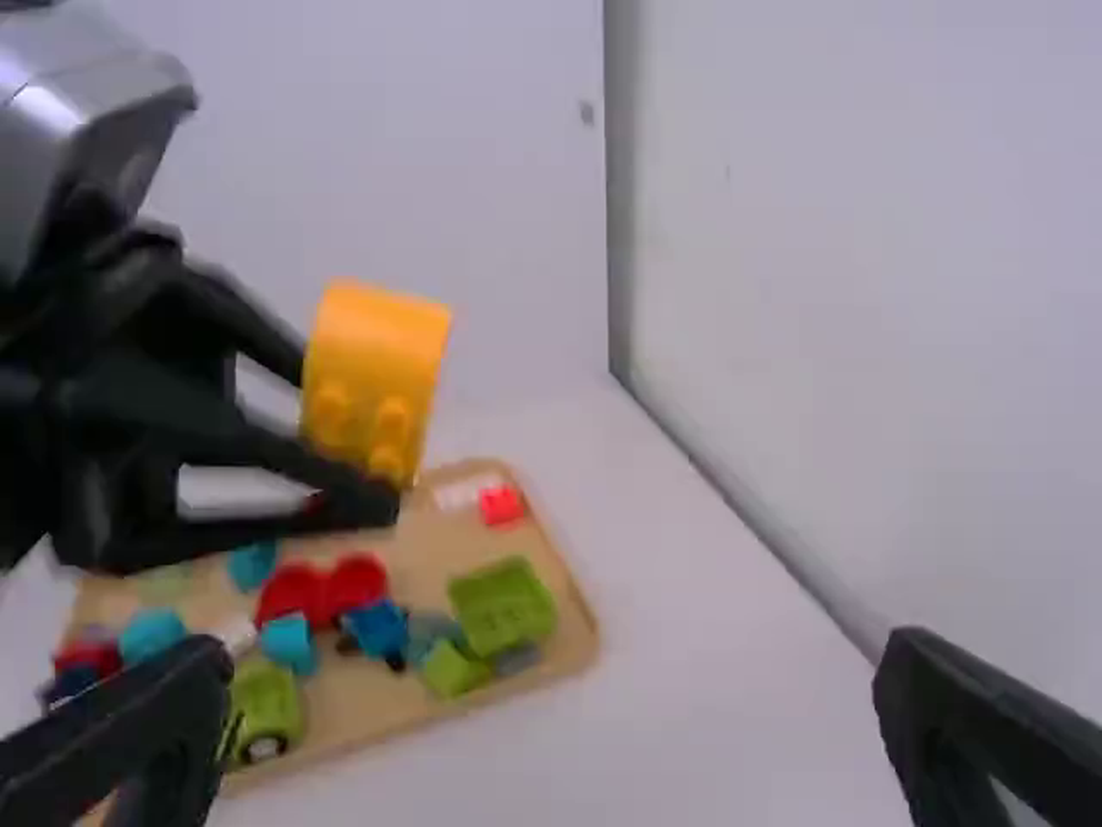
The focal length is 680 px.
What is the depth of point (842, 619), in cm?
53.0
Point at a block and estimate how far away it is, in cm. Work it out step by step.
Position in the image: (284, 636)
Edges: (280, 617), (294, 672)
Size in pixels = √((294 - 280)² + (672 - 617)²) = 57 px
True size ≈ 4.0 cm
Distance = focal length · true size / size in pixels = 680 · 4.0 / 57 = 47.7 cm
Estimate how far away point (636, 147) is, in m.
0.709
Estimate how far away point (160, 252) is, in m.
0.200
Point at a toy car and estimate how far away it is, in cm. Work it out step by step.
Position in the image: (266, 698)
Edges: (264, 660), (268, 758)
Size in pixels = √((268 - 264)² + (758 - 660)²) = 98 px
True size ≈ 6.5 cm
Distance = focal length · true size / size in pixels = 680 · 6.5 / 98 = 45.1 cm
